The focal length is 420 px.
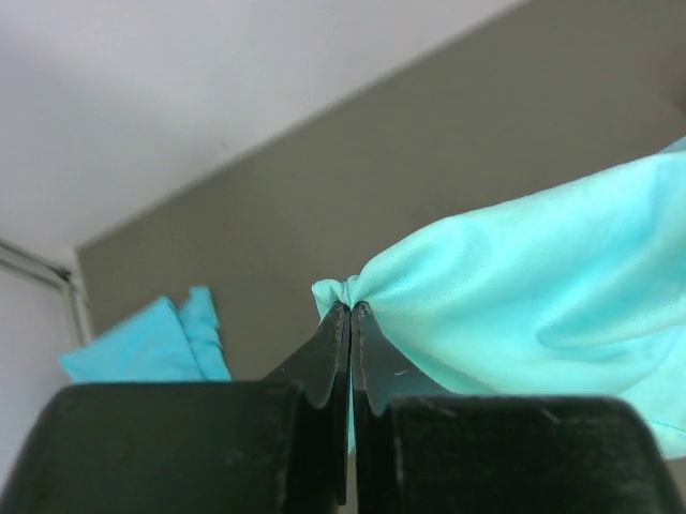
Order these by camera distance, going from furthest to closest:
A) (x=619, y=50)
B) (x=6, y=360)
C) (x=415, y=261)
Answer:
(x=619, y=50), (x=6, y=360), (x=415, y=261)

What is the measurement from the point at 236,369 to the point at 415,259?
43.2cm

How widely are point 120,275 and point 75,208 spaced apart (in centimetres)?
11.6

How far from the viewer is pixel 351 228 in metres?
0.58

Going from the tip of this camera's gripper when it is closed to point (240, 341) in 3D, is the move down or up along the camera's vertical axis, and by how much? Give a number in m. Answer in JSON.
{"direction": "down", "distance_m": 0.089}

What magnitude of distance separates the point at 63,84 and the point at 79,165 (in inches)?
4.72

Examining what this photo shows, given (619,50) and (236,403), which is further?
(619,50)

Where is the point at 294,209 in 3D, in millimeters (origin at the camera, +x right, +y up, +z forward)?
(-79, 70, 609)

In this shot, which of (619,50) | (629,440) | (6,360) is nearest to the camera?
(629,440)

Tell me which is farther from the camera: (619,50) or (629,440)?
(619,50)

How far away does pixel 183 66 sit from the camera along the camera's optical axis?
1.693ft

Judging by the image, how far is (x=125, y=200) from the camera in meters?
0.64

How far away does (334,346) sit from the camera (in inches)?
3.99

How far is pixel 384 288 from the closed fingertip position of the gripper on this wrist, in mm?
15

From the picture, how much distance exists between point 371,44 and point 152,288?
0.48 meters

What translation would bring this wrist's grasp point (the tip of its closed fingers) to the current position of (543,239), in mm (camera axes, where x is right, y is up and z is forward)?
(84, 27, 33)

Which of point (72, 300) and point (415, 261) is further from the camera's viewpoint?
point (72, 300)

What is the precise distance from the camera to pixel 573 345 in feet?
0.63

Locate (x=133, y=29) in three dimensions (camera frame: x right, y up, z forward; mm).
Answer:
(-237, 252, 456)

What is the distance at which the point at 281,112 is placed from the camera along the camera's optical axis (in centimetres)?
64.8

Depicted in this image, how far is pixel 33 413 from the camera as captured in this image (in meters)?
0.51

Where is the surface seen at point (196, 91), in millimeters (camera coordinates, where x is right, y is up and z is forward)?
(-201, 220, 551)

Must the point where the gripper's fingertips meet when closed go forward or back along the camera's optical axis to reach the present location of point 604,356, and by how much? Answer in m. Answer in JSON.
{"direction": "forward", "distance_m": 0.046}

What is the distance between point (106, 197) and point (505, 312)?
61.8 centimetres

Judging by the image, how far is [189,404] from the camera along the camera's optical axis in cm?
3.4

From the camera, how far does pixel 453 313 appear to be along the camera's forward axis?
0.17 meters
